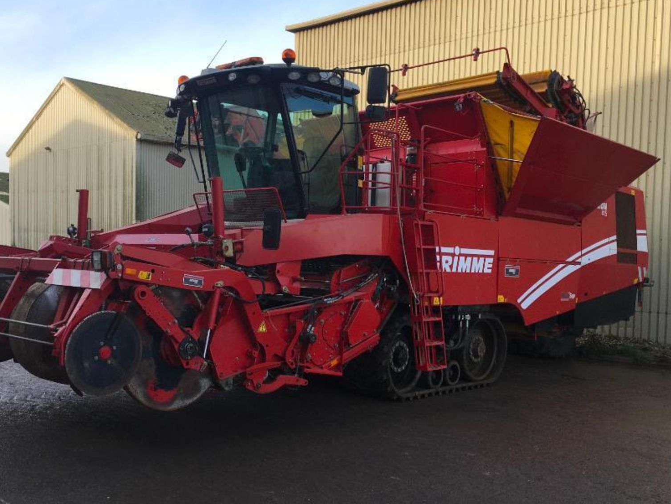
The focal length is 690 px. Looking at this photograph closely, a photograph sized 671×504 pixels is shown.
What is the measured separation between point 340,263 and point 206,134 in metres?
1.76

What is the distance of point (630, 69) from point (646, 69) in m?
0.24

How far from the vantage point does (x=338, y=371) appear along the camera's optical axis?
5.70 metres

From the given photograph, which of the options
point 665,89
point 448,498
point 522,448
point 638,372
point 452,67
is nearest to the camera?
point 448,498

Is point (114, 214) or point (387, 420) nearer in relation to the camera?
point (387, 420)

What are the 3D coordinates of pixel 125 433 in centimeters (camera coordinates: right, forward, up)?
(-159, 513, -137)

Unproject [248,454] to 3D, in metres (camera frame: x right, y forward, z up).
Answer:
(-0.61, 4.78, -1.43)

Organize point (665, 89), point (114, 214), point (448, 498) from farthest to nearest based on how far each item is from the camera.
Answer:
point (114, 214)
point (665, 89)
point (448, 498)

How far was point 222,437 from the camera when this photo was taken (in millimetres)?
5166

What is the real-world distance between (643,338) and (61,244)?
8842 millimetres

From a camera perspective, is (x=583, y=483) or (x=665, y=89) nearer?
(x=583, y=483)

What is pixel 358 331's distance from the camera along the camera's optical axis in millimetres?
5821

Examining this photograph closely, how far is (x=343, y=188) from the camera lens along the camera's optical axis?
6451 mm

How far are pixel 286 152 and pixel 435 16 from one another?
26.6 ft

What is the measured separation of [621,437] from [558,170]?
279 centimetres

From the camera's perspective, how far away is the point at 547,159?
6932 mm

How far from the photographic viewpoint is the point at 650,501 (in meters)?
4.17

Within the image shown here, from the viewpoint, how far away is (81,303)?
13.7 ft

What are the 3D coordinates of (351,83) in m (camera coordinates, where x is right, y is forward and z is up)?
(0.14, 6.32, 1.52)

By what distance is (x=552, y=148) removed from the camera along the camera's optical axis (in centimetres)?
687

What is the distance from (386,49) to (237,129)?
8.21m

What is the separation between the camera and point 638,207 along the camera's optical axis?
9556mm

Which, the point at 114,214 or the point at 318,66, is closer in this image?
the point at 318,66
